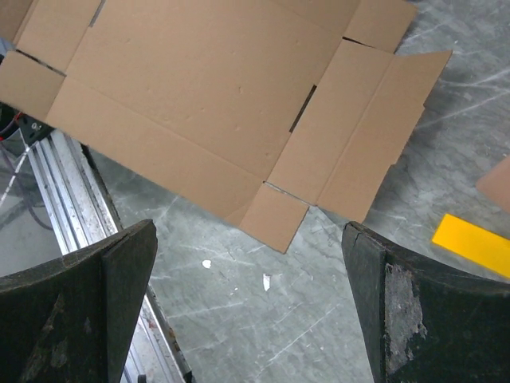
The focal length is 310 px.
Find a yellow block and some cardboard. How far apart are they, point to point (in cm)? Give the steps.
Yellow block: pixel (475, 243), depth ~ 25.8 cm
Cardboard: pixel (190, 91), depth ~ 33.5 cm
Gap across the image ~ 29.5 cm
Depth gap = 33.5 - 25.8 = 7.7 cm
Total distance = sqrt(gap across the image**2 + depth gap**2) = sqrt(29.5**2 + 7.7**2) = 30.5 cm
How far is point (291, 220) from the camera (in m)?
0.325
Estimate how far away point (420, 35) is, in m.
0.328
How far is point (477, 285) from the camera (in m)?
0.071
